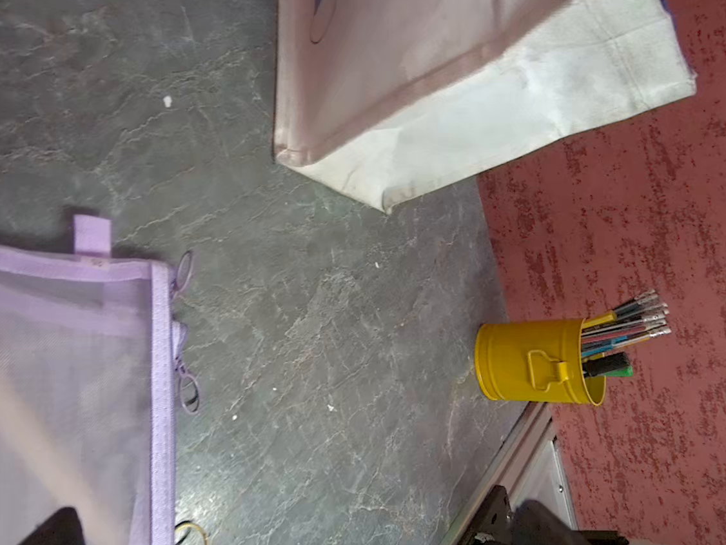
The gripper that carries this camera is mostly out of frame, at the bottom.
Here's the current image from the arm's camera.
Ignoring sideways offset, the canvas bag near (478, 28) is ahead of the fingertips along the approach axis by 211 mm.
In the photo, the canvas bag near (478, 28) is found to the right of the gripper.
